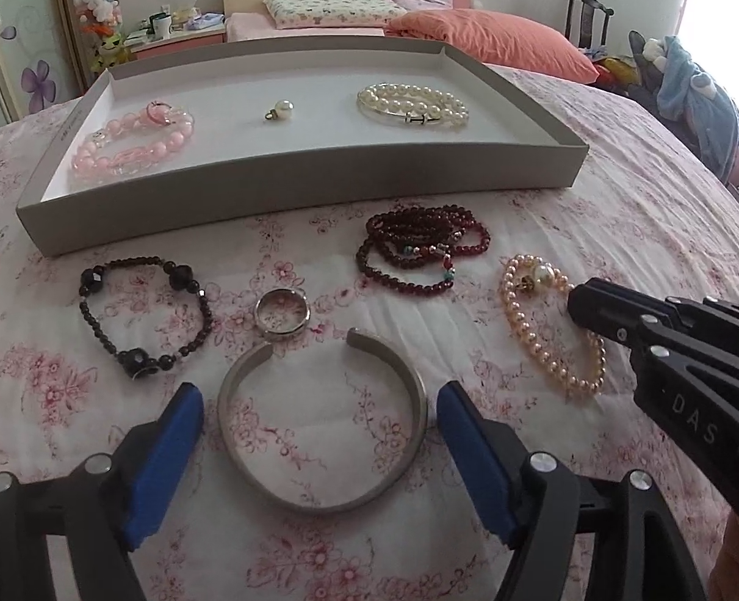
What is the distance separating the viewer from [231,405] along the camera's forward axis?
0.115 metres

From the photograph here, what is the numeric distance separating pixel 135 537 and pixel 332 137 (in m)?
0.222

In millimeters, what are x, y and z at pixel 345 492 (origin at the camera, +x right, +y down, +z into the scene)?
(-6, 59, 104)

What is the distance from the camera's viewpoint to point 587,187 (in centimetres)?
23.3

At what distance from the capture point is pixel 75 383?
10.6 centimetres

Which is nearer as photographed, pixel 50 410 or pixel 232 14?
pixel 50 410

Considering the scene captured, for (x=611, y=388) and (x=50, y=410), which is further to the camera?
(x=611, y=388)

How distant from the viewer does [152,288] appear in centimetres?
13.8

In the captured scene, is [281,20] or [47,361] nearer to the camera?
[47,361]

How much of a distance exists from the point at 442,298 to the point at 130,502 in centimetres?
13.1

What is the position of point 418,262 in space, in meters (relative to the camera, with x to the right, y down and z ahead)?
(0.021, -0.016, 0.160)

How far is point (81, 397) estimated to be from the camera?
10.4 centimetres

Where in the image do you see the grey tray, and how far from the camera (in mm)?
(311, 189), 164 mm

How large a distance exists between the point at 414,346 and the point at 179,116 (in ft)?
0.684

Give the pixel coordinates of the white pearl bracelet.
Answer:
(415, 106)

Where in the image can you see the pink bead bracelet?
[134,143]

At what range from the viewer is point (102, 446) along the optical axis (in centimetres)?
9.6

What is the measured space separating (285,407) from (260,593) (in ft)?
0.206

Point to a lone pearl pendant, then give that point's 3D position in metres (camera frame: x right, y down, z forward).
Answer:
(279,110), at (-0.056, -0.124, 0.217)

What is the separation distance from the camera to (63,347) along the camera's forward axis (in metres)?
0.114

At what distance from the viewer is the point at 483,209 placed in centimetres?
19.3

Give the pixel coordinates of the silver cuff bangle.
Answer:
(323, 421)
